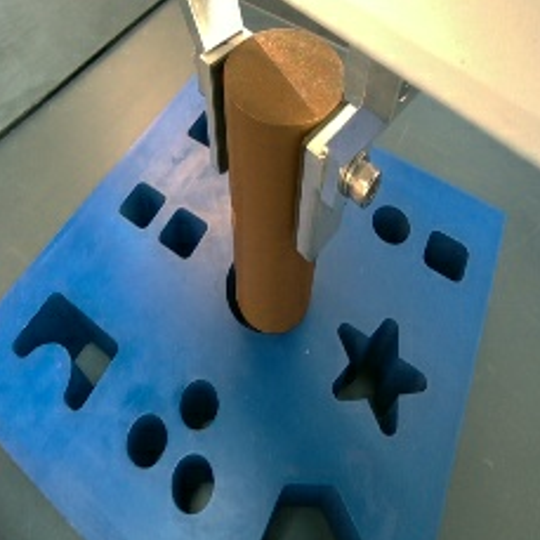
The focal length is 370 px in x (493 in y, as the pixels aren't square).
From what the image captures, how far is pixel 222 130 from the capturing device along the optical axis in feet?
0.454

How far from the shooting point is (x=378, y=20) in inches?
2.85

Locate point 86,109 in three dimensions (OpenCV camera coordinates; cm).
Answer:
(-17.4, -11.4, 33.7)

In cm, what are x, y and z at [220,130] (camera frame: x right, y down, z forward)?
(-1.9, -3.9, 13.8)

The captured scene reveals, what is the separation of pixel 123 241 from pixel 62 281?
0.037m

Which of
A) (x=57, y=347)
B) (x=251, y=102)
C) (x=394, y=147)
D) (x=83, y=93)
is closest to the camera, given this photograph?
(x=251, y=102)

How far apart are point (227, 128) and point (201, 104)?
6.18 inches

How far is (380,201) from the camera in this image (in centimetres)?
23.0

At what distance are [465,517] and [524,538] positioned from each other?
2.9 cm

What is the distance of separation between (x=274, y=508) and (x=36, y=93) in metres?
0.350

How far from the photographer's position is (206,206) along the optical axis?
8.89 inches

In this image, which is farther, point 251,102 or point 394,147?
point 394,147

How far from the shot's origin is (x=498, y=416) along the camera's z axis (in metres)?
0.227

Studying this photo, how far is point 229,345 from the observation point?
18.8 centimetres

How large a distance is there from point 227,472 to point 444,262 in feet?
0.525

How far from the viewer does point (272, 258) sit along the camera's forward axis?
148mm

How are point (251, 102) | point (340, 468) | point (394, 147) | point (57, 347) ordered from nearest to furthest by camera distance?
point (251, 102)
point (340, 468)
point (57, 347)
point (394, 147)

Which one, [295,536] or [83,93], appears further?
[83,93]

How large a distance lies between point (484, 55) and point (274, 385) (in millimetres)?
140

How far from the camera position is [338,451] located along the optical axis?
0.167 m

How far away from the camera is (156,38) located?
38.6 cm

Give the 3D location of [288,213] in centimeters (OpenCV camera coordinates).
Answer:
(0.7, -1.5, 13.4)

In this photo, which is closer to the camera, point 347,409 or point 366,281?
point 347,409
